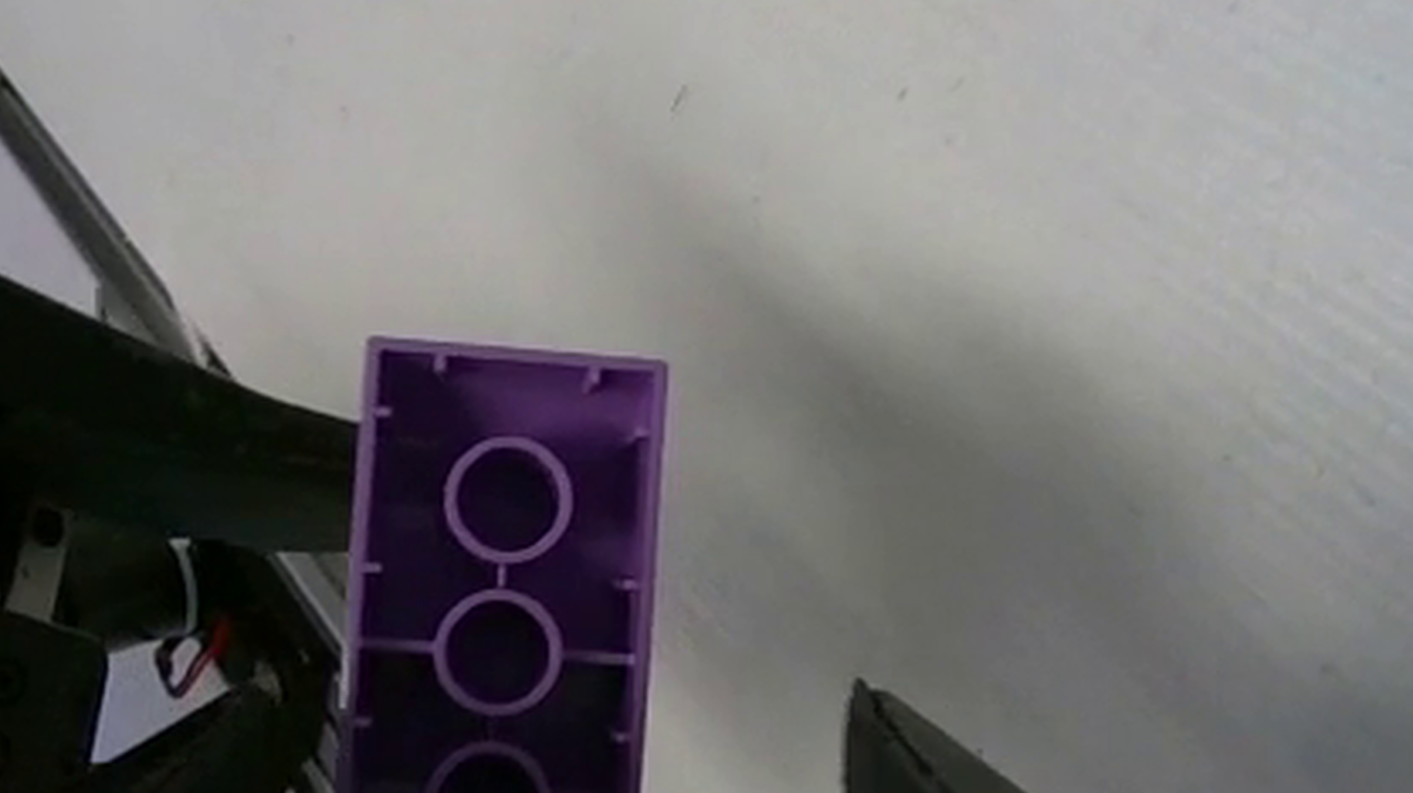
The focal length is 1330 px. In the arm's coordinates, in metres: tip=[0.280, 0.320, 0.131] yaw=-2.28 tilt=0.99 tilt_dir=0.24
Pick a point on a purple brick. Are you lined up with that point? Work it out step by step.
Purple brick: pixel (503, 560)
Spot straight below the gripper: (564, 712)
Offset right in the image ≈ 0.000 m
Offset up in the image ≈ 0.020 m
Image right, in the arm's axes = (cos(yaw), sin(yaw)) = (cos(-2.28), sin(-2.28)) = (-0.651, -0.759)
Image up, in the arm's axes = (-sin(yaw), cos(yaw)) = (0.759, -0.651)
Move = offset right * image right + offset up * image up = 0.000 * (-0.651, -0.759) + 0.020 * (0.759, -0.651) = (0.015, -0.013) m
Goal = tip + move = (0.280, 0.320) + (0.015, -0.013) = (0.295, 0.307) m
Length of the move = sqrt(0.015^2 + (-0.013)^2) = 0.01985 m
Lined up (within 0.02 m)? 0.01985 < 0.02, so yes
